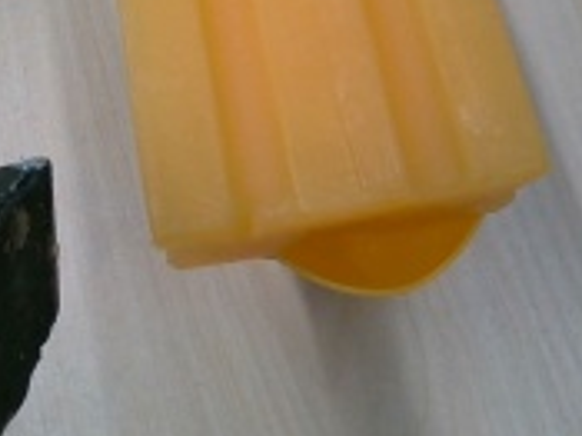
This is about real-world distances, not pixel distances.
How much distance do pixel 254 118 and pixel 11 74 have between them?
12.7 cm

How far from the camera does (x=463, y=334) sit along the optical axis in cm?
20.7

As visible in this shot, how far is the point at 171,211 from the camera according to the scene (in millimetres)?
127

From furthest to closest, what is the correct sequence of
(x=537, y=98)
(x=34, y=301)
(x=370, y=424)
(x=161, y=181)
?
1. (x=537, y=98)
2. (x=370, y=424)
3. (x=161, y=181)
4. (x=34, y=301)

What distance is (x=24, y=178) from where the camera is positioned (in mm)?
87

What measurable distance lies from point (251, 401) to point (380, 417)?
0.035 meters

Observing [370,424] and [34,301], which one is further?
[370,424]

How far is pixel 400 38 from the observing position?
13.5 centimetres

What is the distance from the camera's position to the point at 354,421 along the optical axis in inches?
7.89

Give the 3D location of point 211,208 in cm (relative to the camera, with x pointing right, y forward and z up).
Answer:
(-1.4, 12.7, 0.2)

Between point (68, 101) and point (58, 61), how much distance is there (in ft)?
0.048

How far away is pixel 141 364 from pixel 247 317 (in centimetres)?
3.2

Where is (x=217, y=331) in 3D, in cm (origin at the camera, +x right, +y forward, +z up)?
(-2.1, 20.5, -3.1)

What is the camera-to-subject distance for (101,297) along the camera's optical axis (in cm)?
20.7

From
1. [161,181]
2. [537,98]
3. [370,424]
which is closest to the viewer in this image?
[161,181]

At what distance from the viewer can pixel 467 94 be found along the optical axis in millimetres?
132

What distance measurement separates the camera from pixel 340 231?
0.441 ft

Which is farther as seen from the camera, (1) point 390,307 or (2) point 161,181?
(1) point 390,307

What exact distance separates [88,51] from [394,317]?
0.125 m

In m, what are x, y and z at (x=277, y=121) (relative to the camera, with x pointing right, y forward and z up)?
(-0.003, 0.130, 0.018)

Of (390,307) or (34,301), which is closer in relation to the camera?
(34,301)

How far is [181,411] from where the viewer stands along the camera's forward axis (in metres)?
0.200
